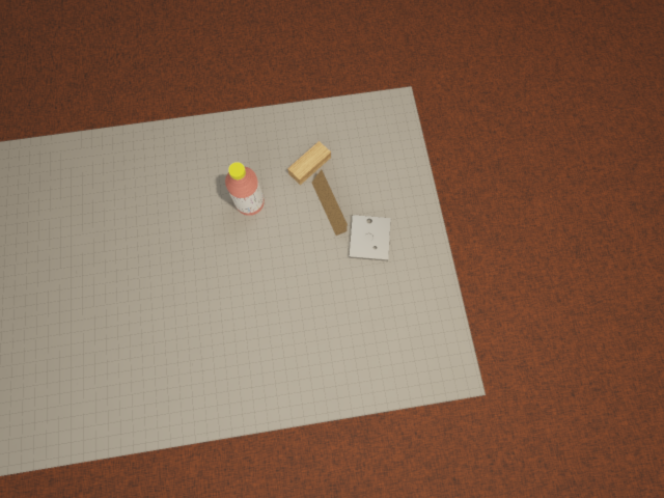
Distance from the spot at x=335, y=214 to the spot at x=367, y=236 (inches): 3.2 in
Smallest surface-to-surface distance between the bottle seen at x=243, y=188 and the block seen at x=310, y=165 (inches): 3.0 in
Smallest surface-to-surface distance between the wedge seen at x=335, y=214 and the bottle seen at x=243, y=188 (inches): 4.3 in
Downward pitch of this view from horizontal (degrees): 73°
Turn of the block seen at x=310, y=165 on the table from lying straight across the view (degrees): 45°
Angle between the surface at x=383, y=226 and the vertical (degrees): 90°
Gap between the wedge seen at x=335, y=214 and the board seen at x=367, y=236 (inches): 0.3 in
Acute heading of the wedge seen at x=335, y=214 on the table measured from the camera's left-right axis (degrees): 67°
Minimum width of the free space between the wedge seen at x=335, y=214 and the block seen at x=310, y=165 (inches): 0.5 in
